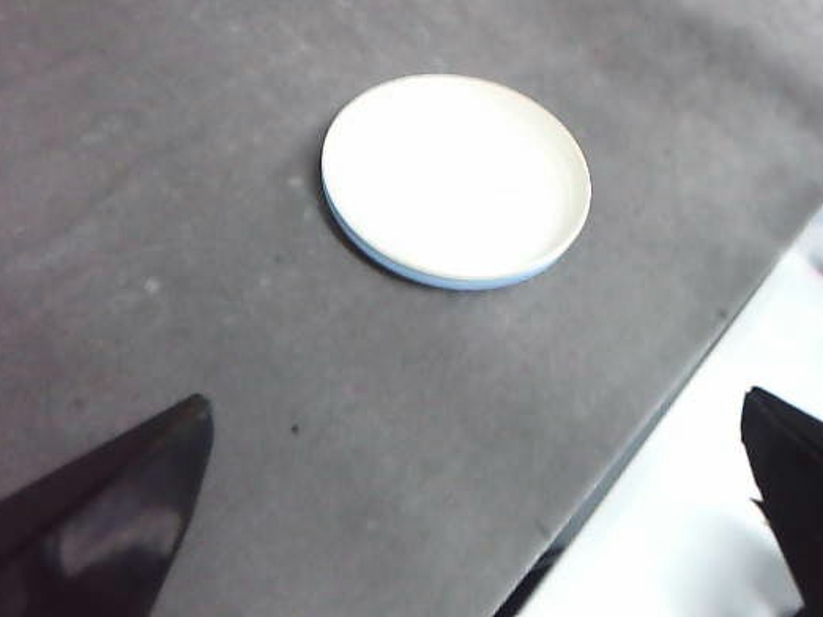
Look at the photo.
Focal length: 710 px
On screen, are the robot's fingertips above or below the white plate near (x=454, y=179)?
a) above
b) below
b
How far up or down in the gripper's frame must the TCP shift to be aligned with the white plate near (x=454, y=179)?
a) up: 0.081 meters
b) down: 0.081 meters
b
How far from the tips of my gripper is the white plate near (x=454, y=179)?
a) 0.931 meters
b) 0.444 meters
b
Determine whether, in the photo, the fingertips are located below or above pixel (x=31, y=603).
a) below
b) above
b
